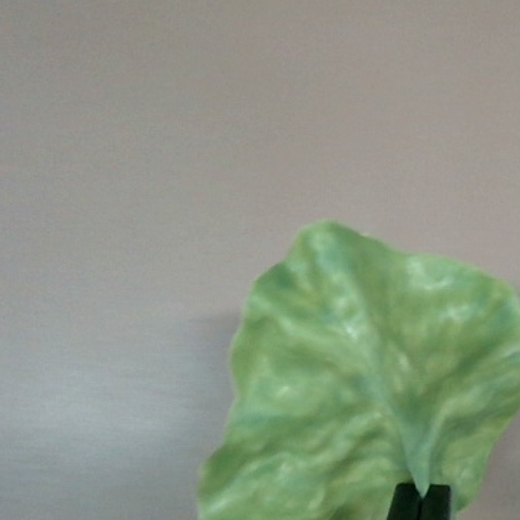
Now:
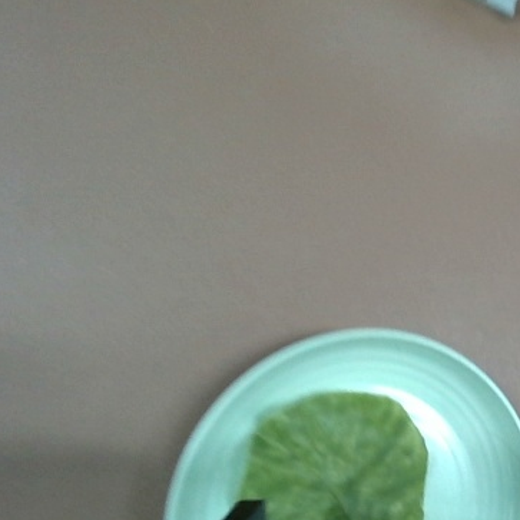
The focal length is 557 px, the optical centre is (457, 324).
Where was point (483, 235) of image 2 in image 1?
out of view
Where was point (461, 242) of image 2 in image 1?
out of view
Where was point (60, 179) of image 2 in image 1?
out of view
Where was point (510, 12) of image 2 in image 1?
out of view
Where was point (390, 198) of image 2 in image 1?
out of view
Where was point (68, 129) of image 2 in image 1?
out of view
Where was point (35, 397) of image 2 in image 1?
out of view
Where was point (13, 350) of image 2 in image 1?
out of view
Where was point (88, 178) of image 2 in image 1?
out of view
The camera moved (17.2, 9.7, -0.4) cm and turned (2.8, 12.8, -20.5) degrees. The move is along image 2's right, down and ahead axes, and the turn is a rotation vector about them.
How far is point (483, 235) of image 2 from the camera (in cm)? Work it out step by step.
Same point in image 1: out of view, so can't triangulate
Estimated depth ≈ 35.5 cm
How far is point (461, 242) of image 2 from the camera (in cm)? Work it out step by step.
Same point in image 1: out of view, so can't triangulate
Estimated depth ≈ 34.9 cm
